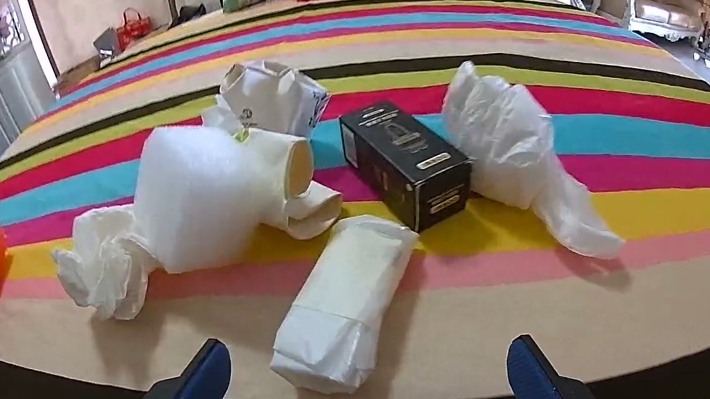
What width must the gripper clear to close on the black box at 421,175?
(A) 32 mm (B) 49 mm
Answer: (B) 49 mm
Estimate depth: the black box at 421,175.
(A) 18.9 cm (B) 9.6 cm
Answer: (A) 18.9 cm
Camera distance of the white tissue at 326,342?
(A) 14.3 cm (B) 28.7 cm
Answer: (A) 14.3 cm
